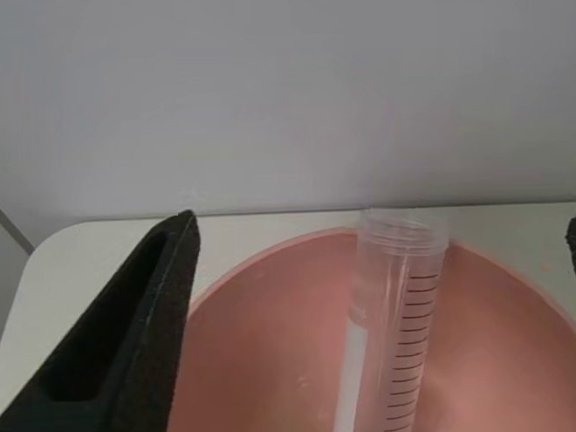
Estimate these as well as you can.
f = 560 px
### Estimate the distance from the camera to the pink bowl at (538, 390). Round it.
Approx. 0.19 m

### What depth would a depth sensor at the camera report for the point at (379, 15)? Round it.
Approx. 0.21 m

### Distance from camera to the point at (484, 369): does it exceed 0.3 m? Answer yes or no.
No

